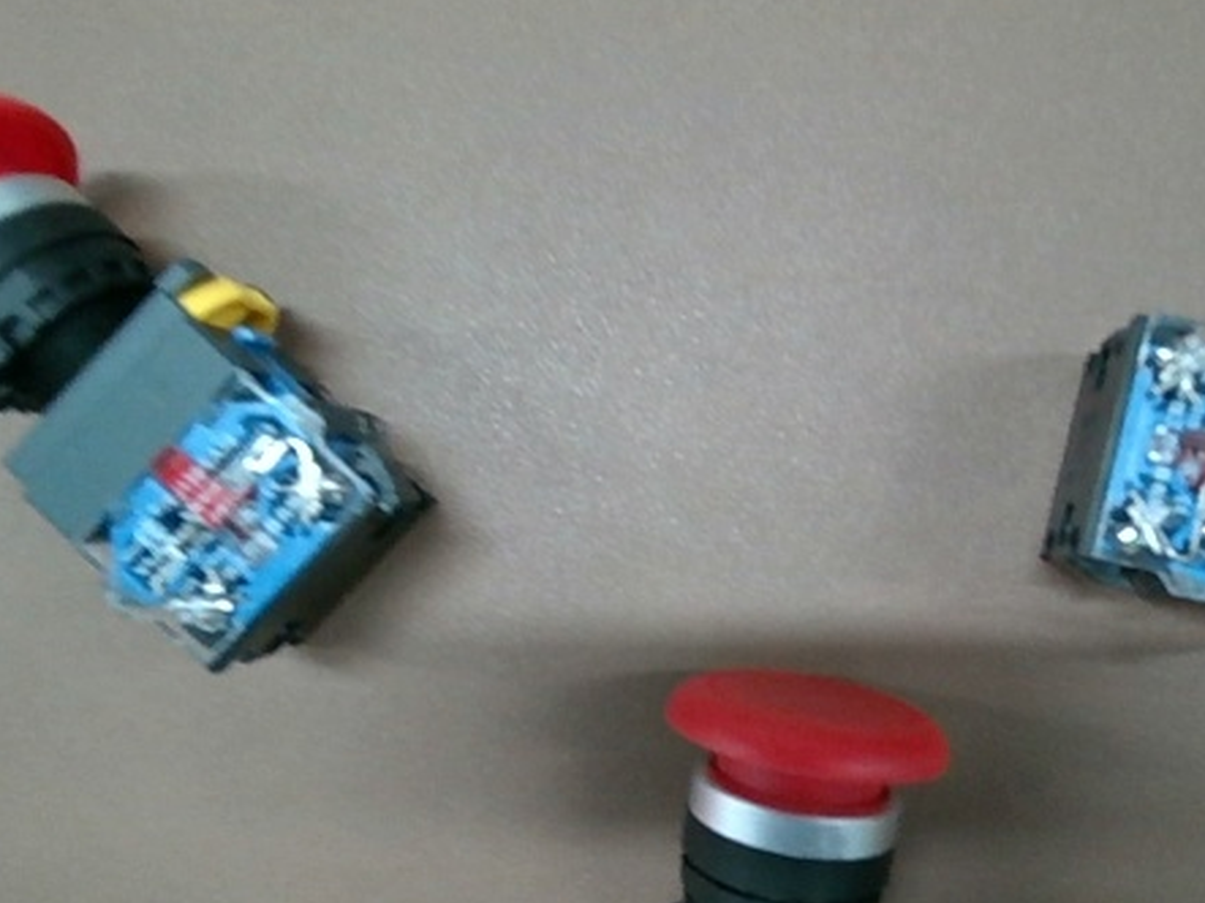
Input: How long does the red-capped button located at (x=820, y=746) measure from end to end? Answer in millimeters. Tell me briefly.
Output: I'd guess 35 mm.
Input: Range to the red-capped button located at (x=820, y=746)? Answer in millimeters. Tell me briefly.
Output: It's roughly 132 mm from the lens.
